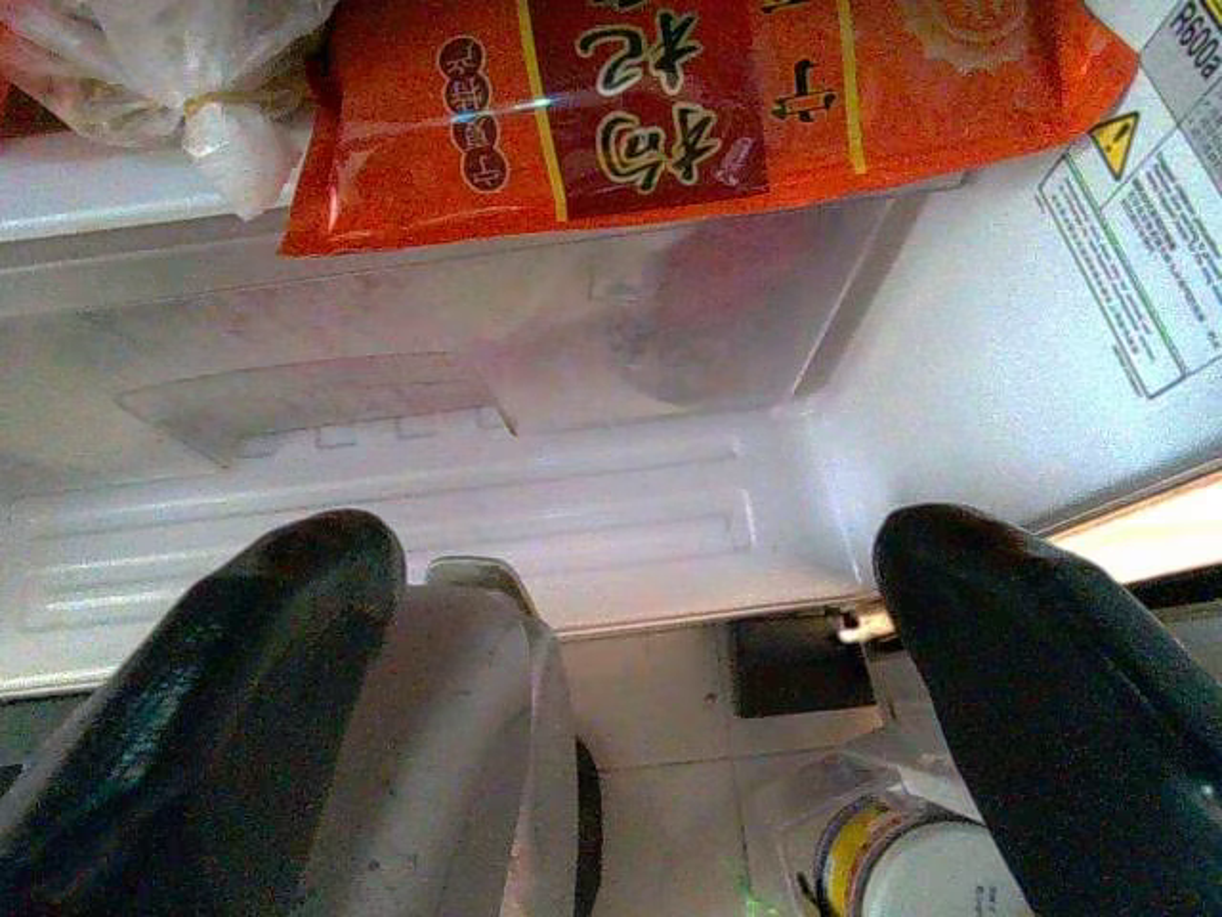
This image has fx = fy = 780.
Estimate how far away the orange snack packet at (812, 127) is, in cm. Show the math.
Actual size ~ 19.6 cm
Edges: (317, 127), (1093, 127)
Size in the image = 1093 - 317 = 776 px
Depth = focal length * actual size / size in the image = 780 * 19.6 / 776 = 19.7 cm
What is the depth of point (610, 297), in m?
0.34
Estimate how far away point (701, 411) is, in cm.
47.8
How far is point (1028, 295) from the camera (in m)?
0.24
